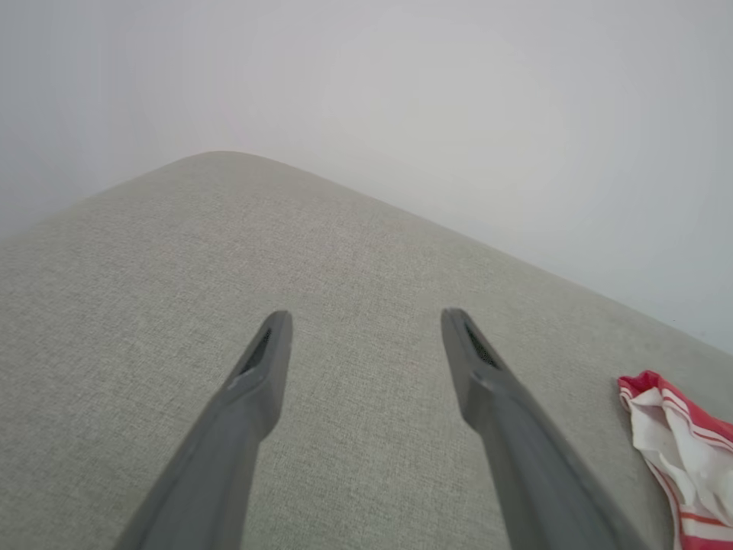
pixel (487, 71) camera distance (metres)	0.527
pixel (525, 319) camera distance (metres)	0.340
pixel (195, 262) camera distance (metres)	0.287
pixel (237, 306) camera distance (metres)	0.264
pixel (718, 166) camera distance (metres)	0.555
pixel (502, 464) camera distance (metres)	0.069
